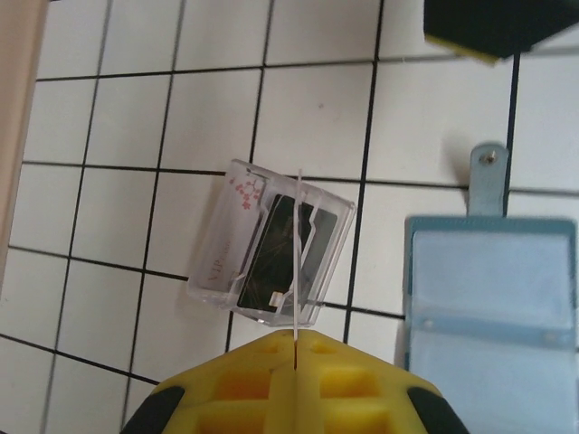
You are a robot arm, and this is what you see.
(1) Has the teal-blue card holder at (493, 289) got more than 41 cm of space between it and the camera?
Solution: Nope.
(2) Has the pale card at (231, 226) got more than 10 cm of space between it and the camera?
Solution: Yep.
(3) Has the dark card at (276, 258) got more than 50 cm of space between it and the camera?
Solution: Nope.
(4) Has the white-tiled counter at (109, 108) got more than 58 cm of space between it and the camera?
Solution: Nope.
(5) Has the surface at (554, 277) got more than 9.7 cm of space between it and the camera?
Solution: Yep.
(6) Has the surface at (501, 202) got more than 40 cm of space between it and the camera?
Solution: Nope.
